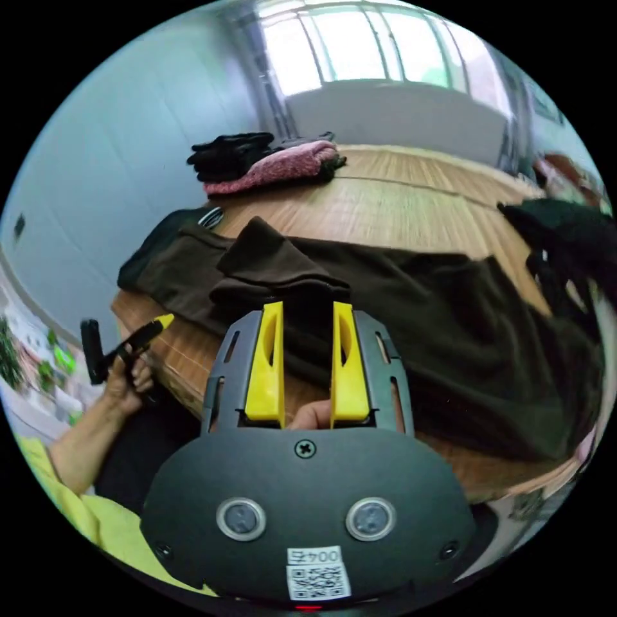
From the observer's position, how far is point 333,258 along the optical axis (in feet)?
1.027

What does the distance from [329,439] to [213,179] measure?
0.907 meters

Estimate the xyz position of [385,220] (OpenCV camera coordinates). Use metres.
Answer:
(0.180, -0.226, 0.377)

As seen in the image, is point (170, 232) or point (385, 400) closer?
point (385, 400)

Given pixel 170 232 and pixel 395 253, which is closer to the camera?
pixel 395 253

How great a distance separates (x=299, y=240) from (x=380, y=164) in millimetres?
673

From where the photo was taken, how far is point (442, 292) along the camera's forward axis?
236mm

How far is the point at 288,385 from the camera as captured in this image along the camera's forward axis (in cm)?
22.2

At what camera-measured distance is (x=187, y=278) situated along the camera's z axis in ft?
1.134

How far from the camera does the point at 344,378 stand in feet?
0.231

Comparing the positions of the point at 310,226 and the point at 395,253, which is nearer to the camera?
the point at 395,253

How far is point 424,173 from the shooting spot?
1.731 ft

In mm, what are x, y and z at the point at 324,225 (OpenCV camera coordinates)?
(32, -212, 402)

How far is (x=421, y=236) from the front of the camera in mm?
331

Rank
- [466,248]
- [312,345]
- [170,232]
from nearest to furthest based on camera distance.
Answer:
[312,345] < [466,248] < [170,232]

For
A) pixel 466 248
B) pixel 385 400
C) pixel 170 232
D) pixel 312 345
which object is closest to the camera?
pixel 385 400

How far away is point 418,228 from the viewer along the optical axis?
0.347 meters

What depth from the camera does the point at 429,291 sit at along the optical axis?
249 mm

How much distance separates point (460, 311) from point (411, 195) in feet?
1.404

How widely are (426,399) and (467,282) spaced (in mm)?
181

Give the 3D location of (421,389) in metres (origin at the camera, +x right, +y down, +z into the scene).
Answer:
(0.121, 0.081, 0.162)

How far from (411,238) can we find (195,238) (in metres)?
0.533

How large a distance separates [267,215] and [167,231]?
0.347 metres
